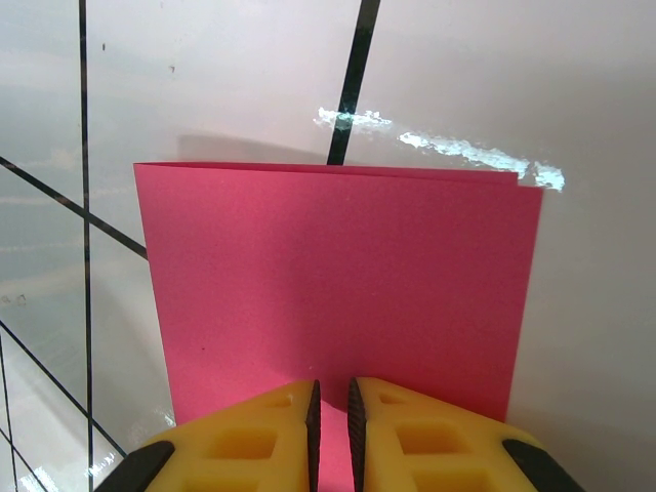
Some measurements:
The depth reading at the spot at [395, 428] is 2.6 in.
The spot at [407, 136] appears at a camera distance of 2.9 in.
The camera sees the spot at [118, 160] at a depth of 5.1 in.
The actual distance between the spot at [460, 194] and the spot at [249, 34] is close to 2.3 in.
